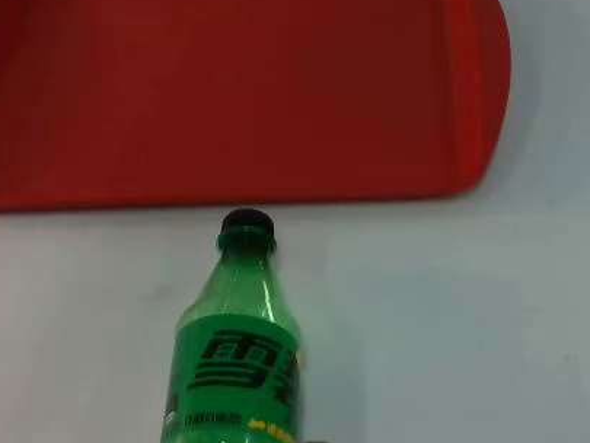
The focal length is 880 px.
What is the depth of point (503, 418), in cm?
43.4
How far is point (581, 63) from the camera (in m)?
0.614
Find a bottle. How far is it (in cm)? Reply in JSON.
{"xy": [230, 413], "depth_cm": 37.7}
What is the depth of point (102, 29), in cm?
65.7
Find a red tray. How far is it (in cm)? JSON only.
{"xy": [276, 75], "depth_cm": 61.5}
